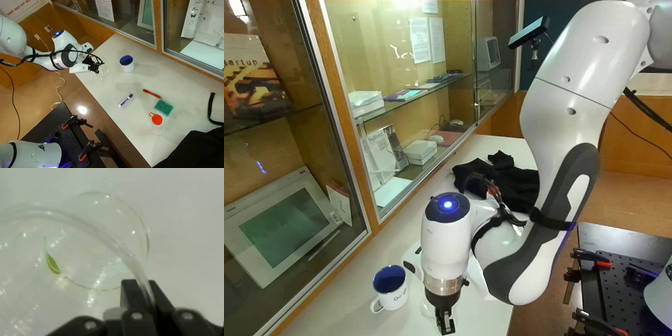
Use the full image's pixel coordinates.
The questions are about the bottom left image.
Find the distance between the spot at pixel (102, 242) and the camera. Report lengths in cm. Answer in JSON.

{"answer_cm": 27}

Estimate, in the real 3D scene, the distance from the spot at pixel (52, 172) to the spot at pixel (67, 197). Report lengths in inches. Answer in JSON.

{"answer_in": 1}

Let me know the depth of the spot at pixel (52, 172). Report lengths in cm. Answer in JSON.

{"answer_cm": 26}

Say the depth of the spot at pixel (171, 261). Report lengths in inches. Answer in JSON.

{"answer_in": 11}

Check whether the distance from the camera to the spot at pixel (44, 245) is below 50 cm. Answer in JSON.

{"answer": true}

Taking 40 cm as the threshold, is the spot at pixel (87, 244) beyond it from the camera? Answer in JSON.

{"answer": false}

